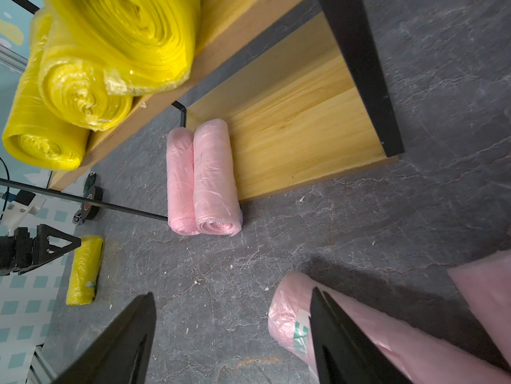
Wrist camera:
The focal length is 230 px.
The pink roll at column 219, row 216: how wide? ~1.8 inches
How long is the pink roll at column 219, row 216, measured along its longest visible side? ~5.4 inches
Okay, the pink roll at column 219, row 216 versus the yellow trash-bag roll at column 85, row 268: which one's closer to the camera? the pink roll
